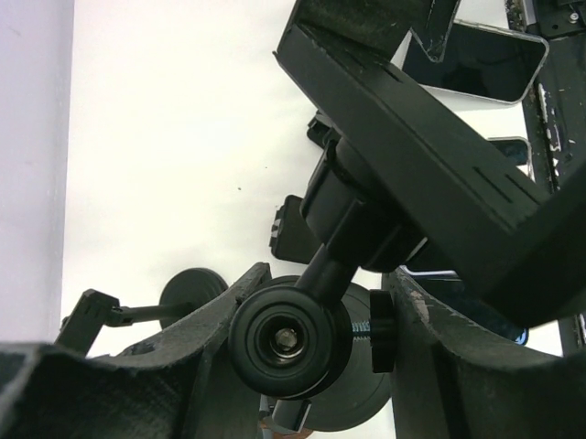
**Hey, which is nearer the camera, the spot at (261,175) or the spot at (382,234)?**
The spot at (382,234).

**Where along the depth axis is the spot at (149,69), counting from the camera? Report lengths in m.**
About 0.665 m.

**Measured from the camera, is the spot at (261,214) farther than the spot at (88,113)? True or false?**
False.

**The spot at (134,326) — depth? Report lengths in m.**
About 0.597 m.

**Distance of the spot at (193,184) from the lens? Report lengths in m.**
About 0.596 m.

